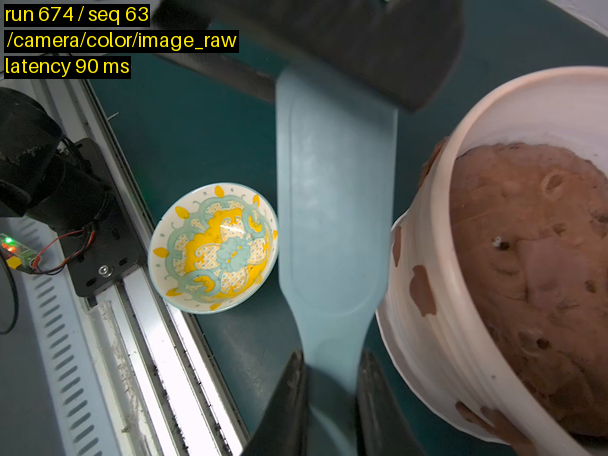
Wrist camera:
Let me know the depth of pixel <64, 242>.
about 31.9 cm
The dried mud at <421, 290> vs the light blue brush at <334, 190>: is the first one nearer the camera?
no
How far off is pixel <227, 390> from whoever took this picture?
about 26.4 cm
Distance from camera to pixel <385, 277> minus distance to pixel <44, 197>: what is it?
about -19.2 cm
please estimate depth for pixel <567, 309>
about 15.3 cm
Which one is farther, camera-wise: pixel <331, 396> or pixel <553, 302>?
pixel <553, 302>
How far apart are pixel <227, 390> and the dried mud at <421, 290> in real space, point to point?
about 22.5 cm
